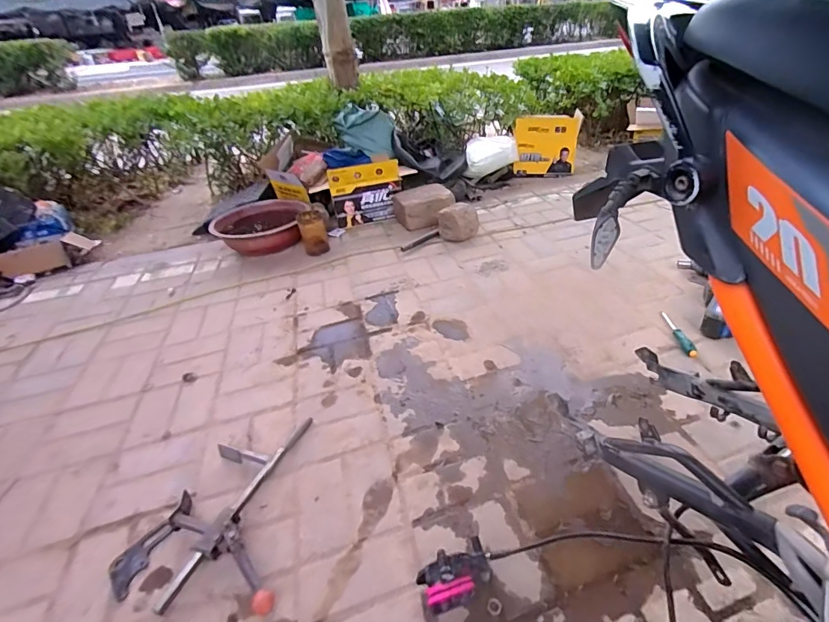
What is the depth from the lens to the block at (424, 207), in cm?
194.0
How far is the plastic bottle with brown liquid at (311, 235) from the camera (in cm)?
171.9
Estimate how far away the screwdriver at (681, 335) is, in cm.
120.4
